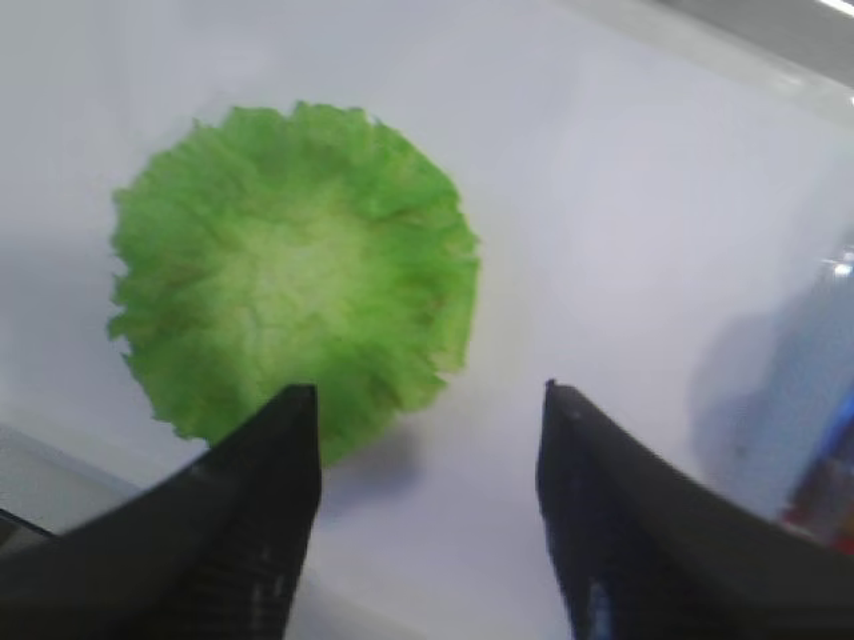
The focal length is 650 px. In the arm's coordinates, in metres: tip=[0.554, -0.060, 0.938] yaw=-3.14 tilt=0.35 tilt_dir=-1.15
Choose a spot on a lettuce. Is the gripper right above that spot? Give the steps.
Lettuce: pixel (295, 274)
Where the gripper would land: (465, 362)
Offset right in the picture ≈ -0.055 m
Offset up in the picture ≈ 0.027 m
Picture right, in the arm's axes = (cos(yaw), sin(yaw)) = (cos(-3.14), sin(-3.14)) = (-1.000, -0.002)
Picture up, in the arm's axes = (-sin(yaw), cos(yaw)) = (0.002, -1.000)
Move = offset right * picture right + offset up * picture up = -0.055 * (-1.000, -0.002) + 0.027 * (0.002, -1.000) = (0.055, -0.027) m
Goal = tip + move = (0.554, -0.060) + (0.055, -0.027) = (0.609, -0.087) m
Distance to move = sqrt(0.055^2 + (-0.027)^2) = 0.061 m
Lined up (within 0.02 m)? 0.061 >= 0.02, so no
